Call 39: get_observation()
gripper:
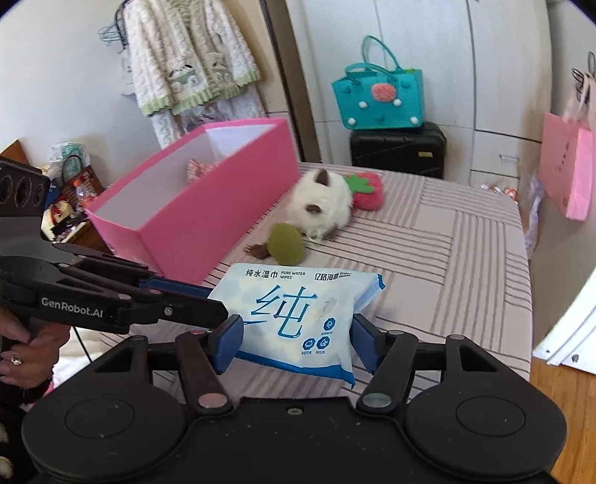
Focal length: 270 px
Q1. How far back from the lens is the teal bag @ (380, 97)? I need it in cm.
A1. about 78.5 centimetres

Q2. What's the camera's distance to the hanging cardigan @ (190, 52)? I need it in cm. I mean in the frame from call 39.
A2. about 84.5 centimetres

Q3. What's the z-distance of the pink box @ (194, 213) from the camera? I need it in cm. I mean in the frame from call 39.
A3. about 29.6 centimetres

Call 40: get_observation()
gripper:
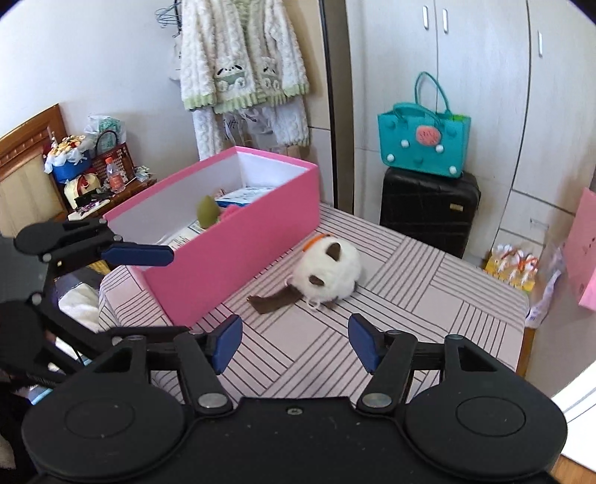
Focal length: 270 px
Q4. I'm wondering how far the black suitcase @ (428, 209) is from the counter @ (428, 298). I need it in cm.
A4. about 65.7 centimetres

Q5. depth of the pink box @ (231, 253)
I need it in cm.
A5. about 34.1 centimetres

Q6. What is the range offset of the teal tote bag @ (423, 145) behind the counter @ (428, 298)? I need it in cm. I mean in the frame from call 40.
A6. about 46.9 centimetres

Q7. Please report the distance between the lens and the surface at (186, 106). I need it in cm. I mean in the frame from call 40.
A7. about 89.8 centimetres

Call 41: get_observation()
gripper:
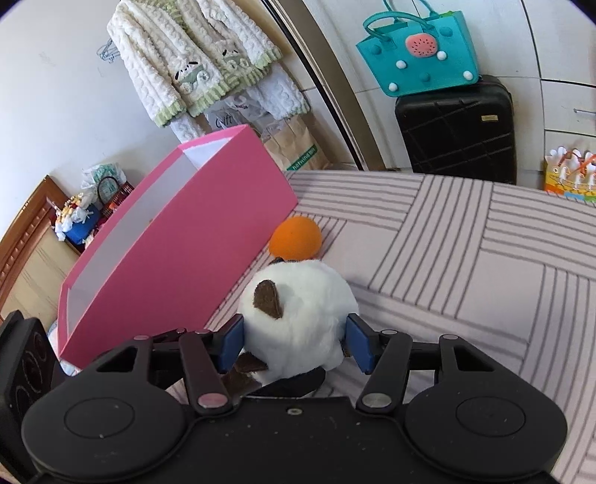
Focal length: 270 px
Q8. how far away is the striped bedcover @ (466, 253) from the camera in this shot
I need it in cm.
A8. about 17.9 centimetres

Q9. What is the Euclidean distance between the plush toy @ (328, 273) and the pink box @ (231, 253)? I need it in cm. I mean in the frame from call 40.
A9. about 12.2 centimetres

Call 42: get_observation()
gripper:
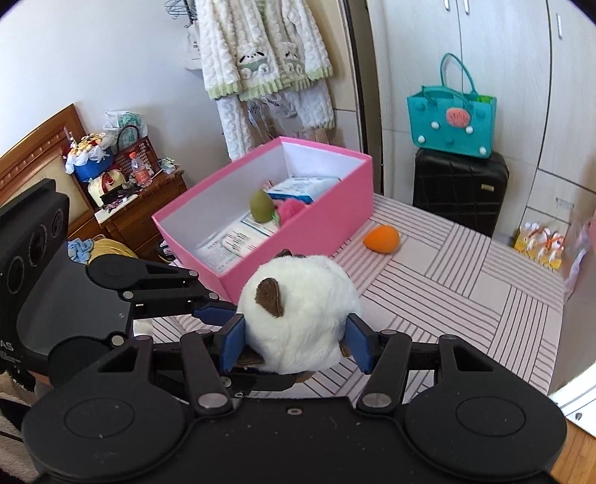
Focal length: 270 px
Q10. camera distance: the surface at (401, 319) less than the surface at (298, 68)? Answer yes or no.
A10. yes

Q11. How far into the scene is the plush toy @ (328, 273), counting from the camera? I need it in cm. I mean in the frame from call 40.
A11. about 30.9 centimetres

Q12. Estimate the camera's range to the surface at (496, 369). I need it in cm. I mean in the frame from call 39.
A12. about 6.1 centimetres

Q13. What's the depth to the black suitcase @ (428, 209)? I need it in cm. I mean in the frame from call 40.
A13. about 87.8 centimetres

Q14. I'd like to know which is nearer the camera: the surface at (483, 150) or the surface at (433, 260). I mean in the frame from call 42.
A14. the surface at (433, 260)

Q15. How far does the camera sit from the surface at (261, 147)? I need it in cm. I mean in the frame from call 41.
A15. about 26.8 centimetres

